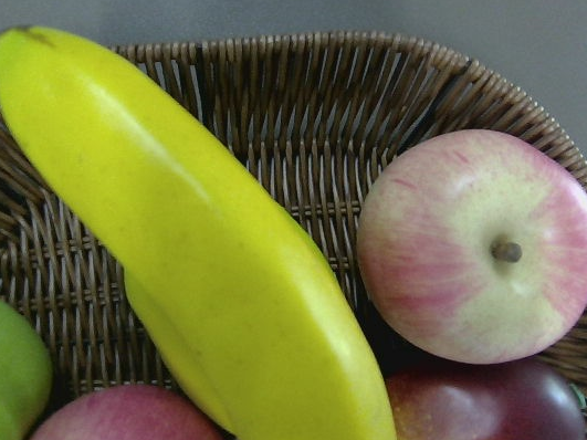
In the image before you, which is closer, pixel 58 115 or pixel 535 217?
pixel 58 115

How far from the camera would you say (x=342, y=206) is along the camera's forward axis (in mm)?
235

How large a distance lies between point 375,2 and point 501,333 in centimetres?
16.4

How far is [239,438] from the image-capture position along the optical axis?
0.446 feet

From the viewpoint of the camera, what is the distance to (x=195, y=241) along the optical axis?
0.11 metres

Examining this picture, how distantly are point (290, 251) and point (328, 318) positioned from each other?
0.061 feet

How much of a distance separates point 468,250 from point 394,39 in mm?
91

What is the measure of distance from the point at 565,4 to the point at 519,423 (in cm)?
20.3

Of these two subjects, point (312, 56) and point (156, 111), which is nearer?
point (156, 111)

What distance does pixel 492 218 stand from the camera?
6.57 inches

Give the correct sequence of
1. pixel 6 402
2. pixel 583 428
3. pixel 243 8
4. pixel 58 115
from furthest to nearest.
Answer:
pixel 243 8 > pixel 583 428 > pixel 6 402 > pixel 58 115

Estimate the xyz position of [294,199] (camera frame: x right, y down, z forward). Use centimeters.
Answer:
(0.0, -0.9, 23.2)

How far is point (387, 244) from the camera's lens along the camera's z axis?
0.17m

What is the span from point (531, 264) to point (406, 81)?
9.1 centimetres

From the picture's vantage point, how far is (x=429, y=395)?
0.18m

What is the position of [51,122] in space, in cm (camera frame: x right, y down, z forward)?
(-5.5, -2.2, 11.2)

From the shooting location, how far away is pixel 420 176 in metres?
0.17

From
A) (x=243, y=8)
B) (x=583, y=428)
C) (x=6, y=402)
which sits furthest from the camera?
(x=243, y=8)

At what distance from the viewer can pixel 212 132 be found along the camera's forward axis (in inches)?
8.62

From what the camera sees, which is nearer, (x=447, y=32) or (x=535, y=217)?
(x=535, y=217)

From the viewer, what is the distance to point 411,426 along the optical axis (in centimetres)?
18.1

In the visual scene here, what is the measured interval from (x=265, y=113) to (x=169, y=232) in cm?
12.0

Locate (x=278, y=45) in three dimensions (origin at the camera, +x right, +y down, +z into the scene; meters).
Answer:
(-0.006, -0.067, 0.194)
